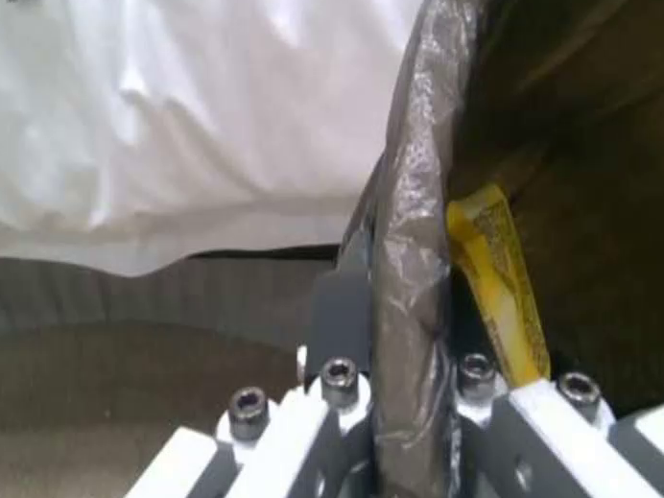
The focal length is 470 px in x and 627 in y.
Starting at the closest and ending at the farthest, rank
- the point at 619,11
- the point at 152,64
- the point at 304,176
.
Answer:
1. the point at 619,11
2. the point at 152,64
3. the point at 304,176

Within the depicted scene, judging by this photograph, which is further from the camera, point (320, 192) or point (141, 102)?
point (320, 192)

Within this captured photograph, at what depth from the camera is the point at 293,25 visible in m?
0.307

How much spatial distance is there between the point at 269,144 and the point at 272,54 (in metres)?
0.055

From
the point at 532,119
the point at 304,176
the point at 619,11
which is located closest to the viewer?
the point at 619,11

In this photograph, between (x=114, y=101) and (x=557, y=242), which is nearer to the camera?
(x=557, y=242)

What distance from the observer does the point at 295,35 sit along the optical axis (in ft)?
1.016

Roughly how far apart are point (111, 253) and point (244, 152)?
16.3cm

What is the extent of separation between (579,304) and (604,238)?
1.18 inches

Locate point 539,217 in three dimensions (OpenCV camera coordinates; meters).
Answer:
(0.114, -0.013, 0.253)

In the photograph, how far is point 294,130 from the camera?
13.67 inches

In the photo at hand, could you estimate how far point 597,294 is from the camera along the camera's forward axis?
25.3 centimetres

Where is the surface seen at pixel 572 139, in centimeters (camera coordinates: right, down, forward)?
(12.5, -4.3, 24.0)

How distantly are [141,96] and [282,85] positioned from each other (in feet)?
0.315

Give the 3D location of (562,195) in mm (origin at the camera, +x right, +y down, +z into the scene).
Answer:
(125, -22, 251)

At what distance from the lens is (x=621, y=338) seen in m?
0.250

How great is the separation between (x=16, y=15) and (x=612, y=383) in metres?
0.390

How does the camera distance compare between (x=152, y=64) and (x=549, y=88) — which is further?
(x=152, y=64)

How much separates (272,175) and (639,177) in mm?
247

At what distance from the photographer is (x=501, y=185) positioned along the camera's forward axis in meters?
0.247

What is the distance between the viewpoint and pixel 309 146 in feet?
1.169

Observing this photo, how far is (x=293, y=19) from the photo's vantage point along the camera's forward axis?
305mm

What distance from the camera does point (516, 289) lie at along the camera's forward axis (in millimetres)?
221
